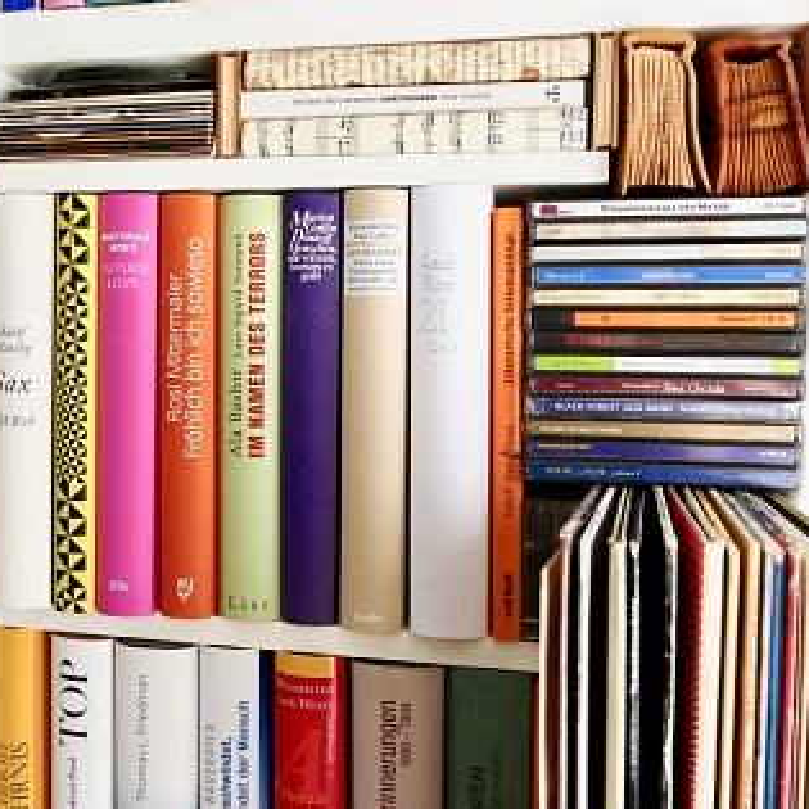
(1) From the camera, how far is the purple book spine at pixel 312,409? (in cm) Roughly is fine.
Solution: 64
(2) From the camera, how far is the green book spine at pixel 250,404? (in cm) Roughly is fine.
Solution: 65
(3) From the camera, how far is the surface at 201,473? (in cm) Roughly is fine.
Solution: 65
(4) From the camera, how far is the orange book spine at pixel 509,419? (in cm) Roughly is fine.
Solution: 63
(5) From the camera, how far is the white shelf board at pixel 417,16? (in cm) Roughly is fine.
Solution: 63
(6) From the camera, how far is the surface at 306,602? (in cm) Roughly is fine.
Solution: 64
